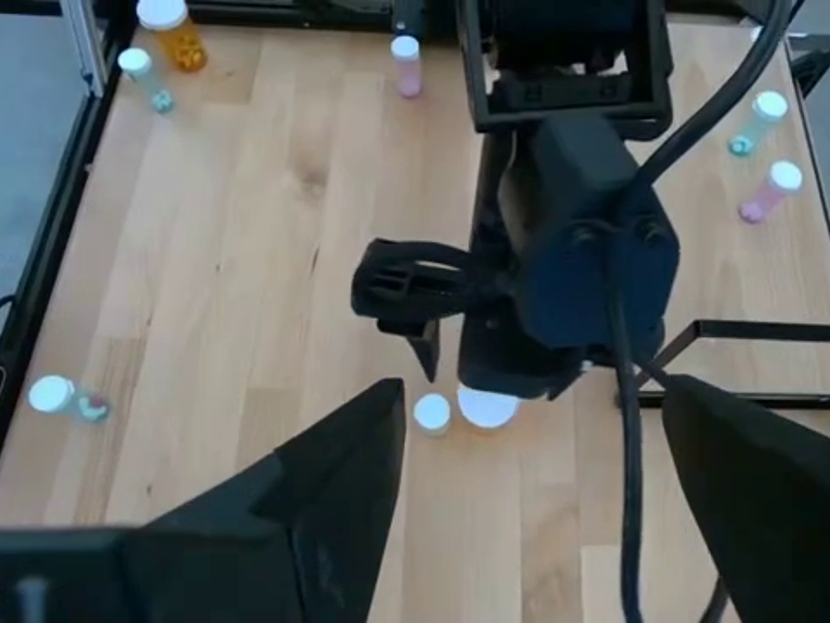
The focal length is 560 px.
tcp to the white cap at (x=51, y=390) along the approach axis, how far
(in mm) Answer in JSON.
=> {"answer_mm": 264}
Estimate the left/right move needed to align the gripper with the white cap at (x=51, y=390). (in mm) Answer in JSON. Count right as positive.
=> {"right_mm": -333}
